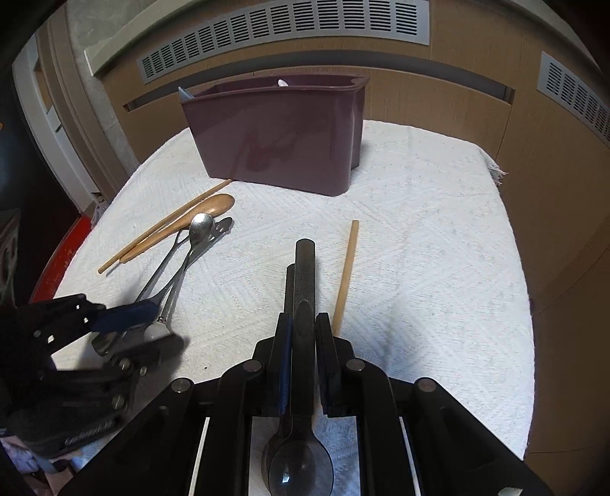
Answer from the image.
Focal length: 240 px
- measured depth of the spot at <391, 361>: 0.128 meters.
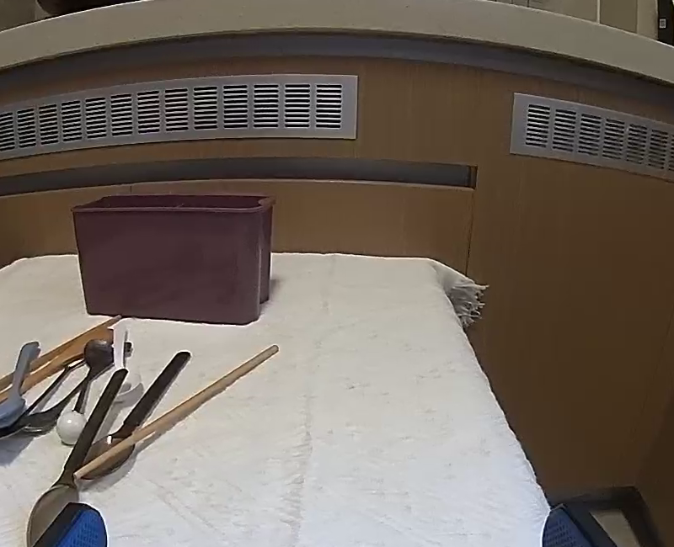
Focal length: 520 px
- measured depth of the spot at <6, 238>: 0.661 meters.
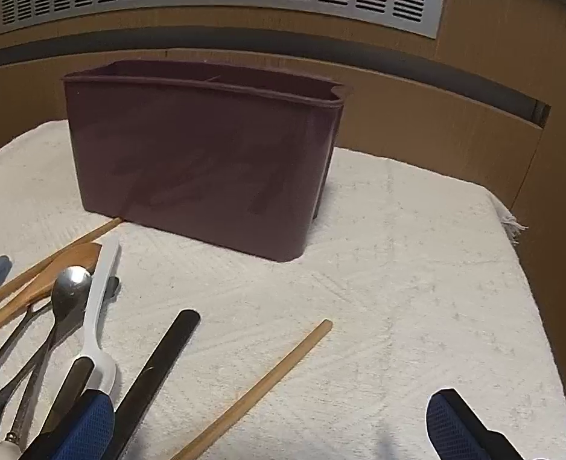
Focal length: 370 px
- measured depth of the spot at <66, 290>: 0.186 meters.
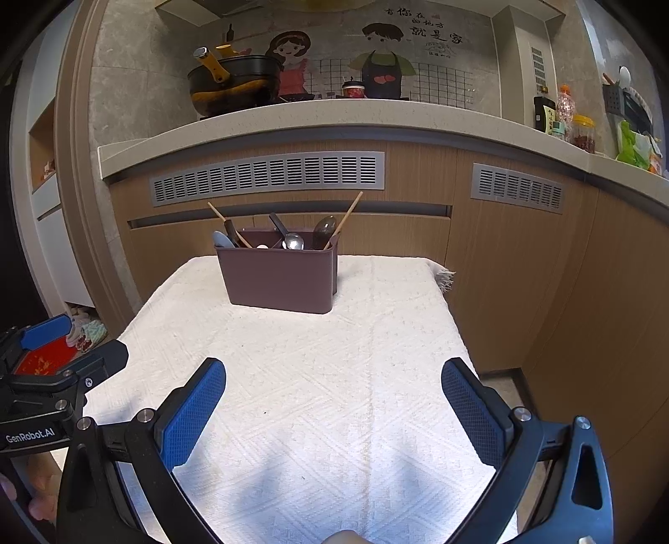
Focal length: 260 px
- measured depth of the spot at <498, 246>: 0.522 meters.
